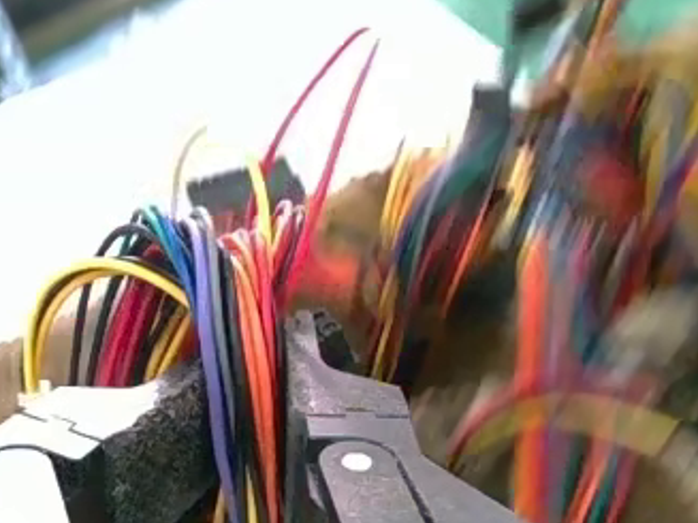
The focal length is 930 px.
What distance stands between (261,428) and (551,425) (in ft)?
0.402

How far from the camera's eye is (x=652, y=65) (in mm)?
304

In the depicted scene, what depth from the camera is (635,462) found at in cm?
25.7

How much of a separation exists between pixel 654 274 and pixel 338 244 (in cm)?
9.2

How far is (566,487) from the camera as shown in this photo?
253 mm

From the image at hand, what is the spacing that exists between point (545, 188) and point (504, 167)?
0.042 feet

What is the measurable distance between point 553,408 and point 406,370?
6.8cm

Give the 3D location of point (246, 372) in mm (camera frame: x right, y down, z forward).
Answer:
(-16, 17, 145)

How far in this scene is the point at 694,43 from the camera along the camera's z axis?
1.023 ft

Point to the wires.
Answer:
(225, 338)

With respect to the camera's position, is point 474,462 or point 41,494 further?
point 474,462

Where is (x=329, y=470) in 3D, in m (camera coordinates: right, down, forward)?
(-0.003, 0.025, 0.111)

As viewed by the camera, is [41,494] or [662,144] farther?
[662,144]

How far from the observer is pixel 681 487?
0.250 m

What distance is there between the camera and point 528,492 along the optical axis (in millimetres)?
252

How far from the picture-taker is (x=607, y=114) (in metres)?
0.293

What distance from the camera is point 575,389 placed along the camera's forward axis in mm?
245
